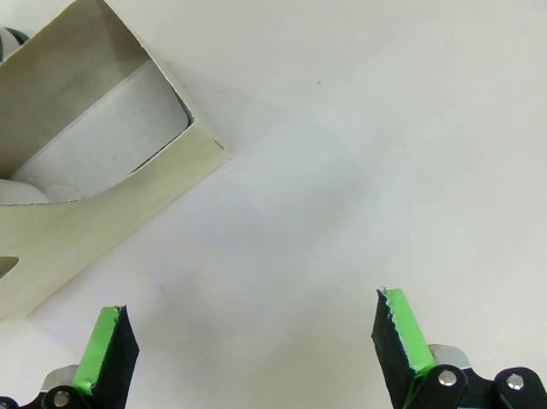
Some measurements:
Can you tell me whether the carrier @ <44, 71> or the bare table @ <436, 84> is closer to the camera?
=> carrier
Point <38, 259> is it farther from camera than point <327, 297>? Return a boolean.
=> False
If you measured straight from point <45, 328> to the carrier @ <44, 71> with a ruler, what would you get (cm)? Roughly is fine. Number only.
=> 17
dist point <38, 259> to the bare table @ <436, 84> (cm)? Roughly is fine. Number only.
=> 24
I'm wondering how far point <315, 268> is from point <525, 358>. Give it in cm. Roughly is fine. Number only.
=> 15
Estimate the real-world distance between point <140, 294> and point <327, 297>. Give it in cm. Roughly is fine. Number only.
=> 11
